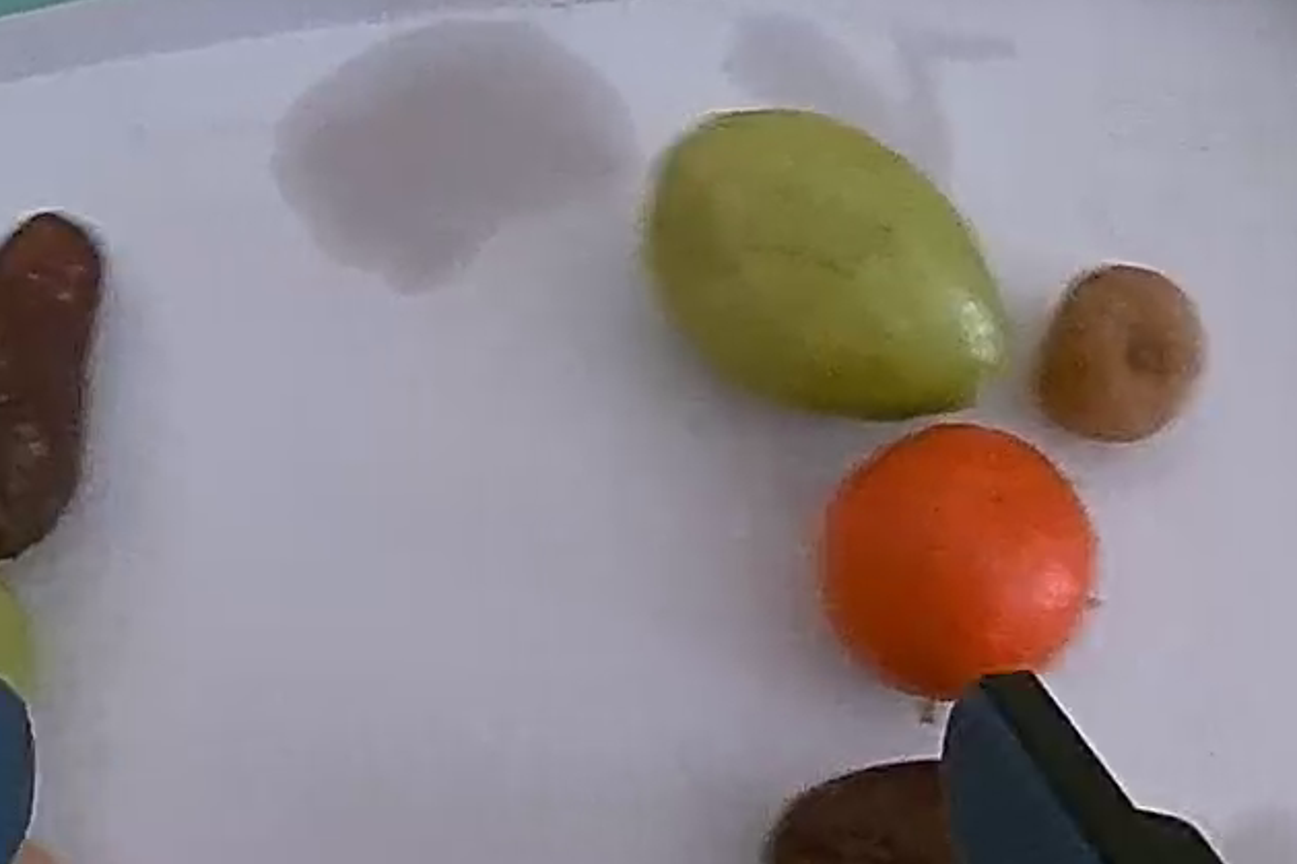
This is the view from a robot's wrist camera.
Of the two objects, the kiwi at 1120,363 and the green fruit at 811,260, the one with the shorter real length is the kiwi.
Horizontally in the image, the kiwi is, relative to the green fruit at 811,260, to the right.
